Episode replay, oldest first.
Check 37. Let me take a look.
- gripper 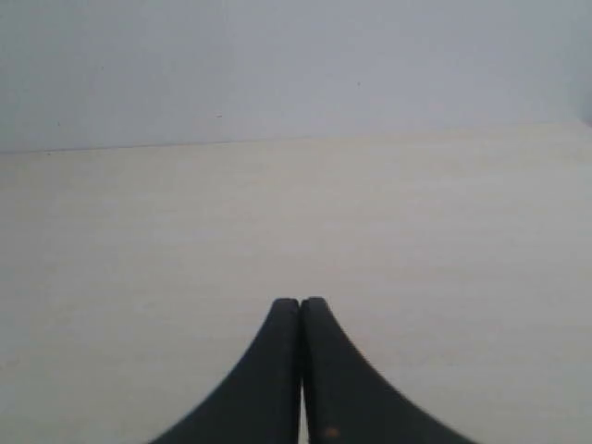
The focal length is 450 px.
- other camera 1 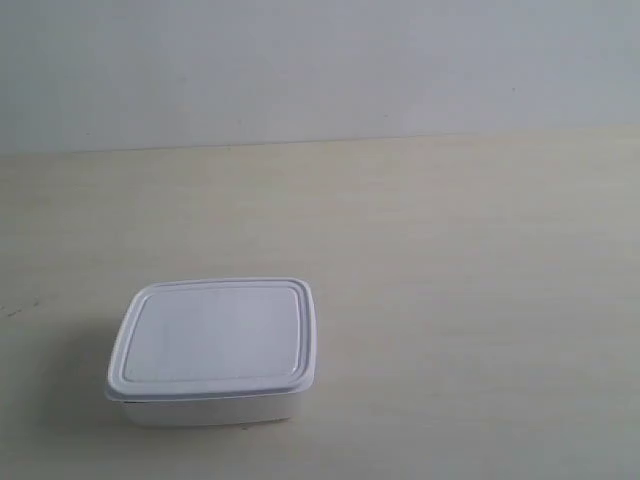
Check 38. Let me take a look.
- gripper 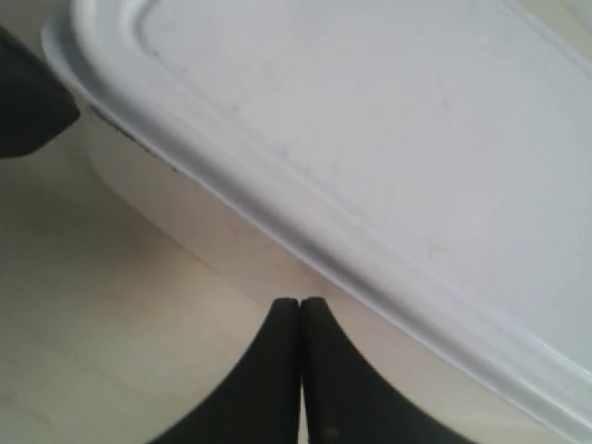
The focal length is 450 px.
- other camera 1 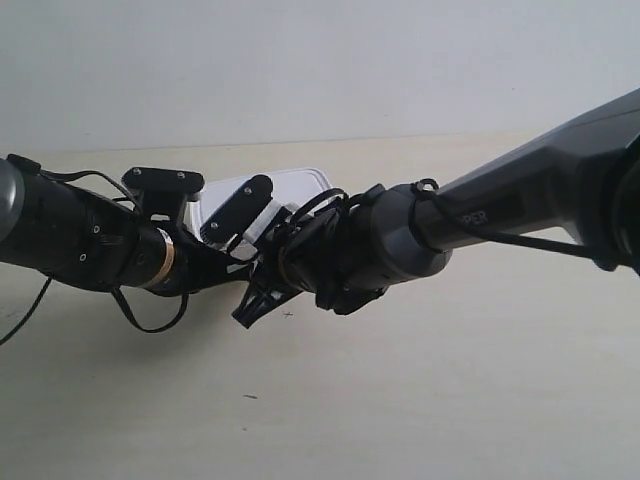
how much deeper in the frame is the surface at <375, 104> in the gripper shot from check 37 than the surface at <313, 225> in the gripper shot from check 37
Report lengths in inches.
About 7.7 inches
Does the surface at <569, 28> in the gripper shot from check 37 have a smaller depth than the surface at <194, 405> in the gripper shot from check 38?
No
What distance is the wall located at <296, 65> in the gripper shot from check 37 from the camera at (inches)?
About 26.5 inches
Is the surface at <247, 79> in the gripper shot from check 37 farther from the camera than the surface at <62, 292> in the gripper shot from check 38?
Yes
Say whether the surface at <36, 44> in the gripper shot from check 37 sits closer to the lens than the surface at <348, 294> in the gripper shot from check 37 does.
No
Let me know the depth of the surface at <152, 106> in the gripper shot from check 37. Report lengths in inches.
About 28.0 inches
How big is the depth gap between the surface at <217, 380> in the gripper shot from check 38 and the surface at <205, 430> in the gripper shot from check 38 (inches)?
About 3.8 inches
